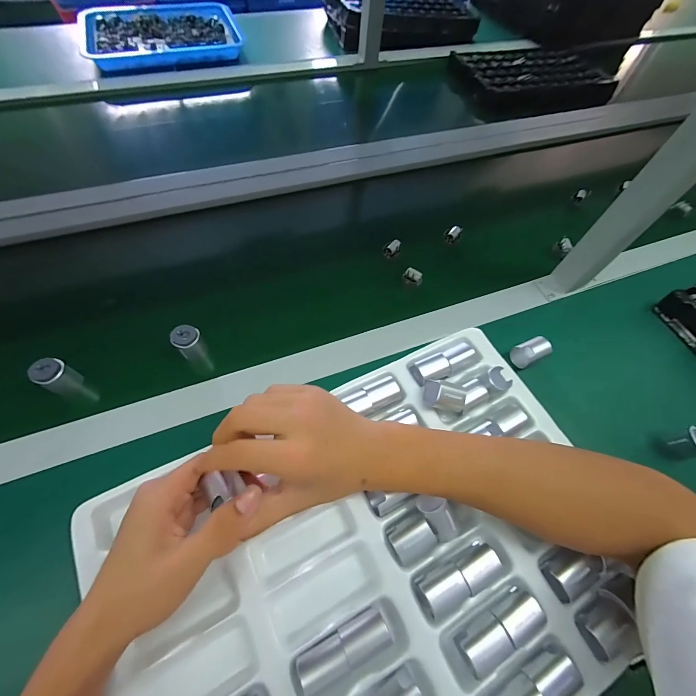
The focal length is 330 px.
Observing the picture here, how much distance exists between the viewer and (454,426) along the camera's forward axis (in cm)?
35.4

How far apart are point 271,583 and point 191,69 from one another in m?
0.952

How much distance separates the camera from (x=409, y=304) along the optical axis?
0.510 metres

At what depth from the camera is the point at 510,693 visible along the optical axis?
0.830ft

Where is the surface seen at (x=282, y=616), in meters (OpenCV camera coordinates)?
(-0.053, 0.219, 0.270)

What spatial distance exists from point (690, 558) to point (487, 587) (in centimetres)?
14.2

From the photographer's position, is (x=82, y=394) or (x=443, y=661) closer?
(x=443, y=661)

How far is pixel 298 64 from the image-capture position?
31.05 inches

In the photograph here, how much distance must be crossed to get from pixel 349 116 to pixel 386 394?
853 mm

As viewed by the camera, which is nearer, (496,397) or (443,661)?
(443,661)

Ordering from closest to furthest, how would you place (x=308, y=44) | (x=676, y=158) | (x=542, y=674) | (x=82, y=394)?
1. (x=542, y=674)
2. (x=676, y=158)
3. (x=82, y=394)
4. (x=308, y=44)

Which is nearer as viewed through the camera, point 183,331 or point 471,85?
point 183,331

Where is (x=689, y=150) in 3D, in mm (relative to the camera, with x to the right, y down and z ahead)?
(321, -185, 312)

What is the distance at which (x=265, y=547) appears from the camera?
0.304 metres

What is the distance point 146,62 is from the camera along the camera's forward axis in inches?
27.60

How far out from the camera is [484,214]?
2.375ft

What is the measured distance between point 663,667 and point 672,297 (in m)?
0.442

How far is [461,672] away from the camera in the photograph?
0.879ft

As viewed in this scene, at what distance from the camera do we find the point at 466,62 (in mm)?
781

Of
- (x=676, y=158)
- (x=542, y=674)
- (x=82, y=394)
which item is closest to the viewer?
(x=542, y=674)

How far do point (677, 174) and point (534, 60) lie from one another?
768mm

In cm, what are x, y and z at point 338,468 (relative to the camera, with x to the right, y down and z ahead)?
(-0.8, 9.4, 25.7)

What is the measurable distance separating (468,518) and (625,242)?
0.369 metres
